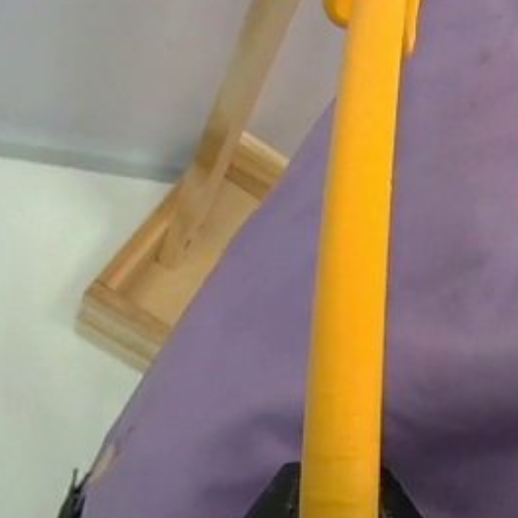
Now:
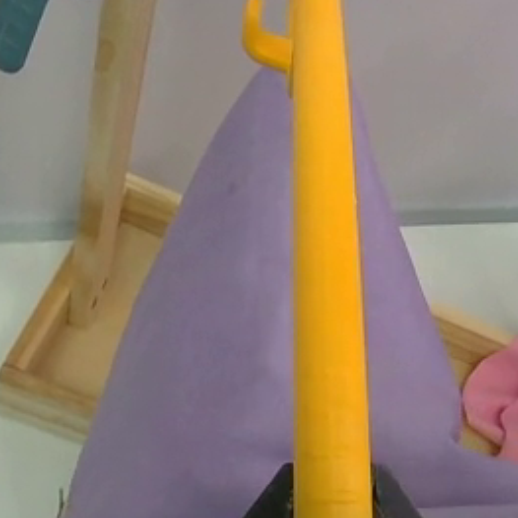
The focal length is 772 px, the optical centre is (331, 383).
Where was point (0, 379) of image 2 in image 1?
[90, 293]
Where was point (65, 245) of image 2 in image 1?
[165, 186]
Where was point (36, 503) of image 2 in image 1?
[99, 424]
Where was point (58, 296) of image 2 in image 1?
[156, 227]
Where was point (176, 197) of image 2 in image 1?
[282, 161]
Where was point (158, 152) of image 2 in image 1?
[273, 112]
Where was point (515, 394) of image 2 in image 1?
out of view
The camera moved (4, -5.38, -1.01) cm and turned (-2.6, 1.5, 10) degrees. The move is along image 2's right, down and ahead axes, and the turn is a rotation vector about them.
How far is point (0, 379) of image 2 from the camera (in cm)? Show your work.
In image 1: (90, 293)
Lens distortion: small
Without the rotation = (90, 293) rotated by (2.6, -1.5, -10) degrees = (51, 302)
Parallax in y = 302 − 379 = -77 px
Pixels from centre = 302 − 383 = -81 px
Depth = (focal length × move down − pixels from centre × move ahead) / parallax = (772 × (-5.38) − (-81) × (-1.01)) / (-77) = (-4153.36 − 81.81) / (-77) = -4235.17 / (-77) = 55.0 cm
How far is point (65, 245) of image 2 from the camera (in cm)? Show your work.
In image 1: (165, 186)
Lens distortion: small
Without the rotation = (165, 186) rotated by (2.6, -1.5, -10) degrees = (106, 181)
Parallax in y = 181 − 245 = -64 px
Pixels from centre = 181 − 383 = -202 px
Depth = (focal length × move down − pixels from centre × move ahead) / parallax = (772 × (-5.38) − (-202) × (-1.01)) / (-64) = (-4153.36 − 204.02) / (-64) = -4357.38 / (-64) = 68.1 cm
